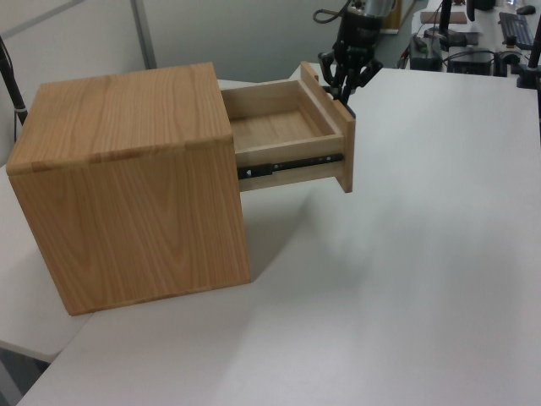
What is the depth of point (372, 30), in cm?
93.2
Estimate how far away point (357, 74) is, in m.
0.99
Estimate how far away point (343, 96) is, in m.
1.03
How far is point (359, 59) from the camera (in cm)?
97.6
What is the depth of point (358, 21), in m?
0.92
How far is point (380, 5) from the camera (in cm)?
90.3
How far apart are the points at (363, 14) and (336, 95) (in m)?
0.16
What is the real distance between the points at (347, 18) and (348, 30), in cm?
2.2
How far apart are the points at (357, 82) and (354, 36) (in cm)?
10.5
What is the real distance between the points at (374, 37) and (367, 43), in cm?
1.8
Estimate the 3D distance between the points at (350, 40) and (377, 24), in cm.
5.5
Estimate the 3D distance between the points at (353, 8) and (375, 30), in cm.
5.8
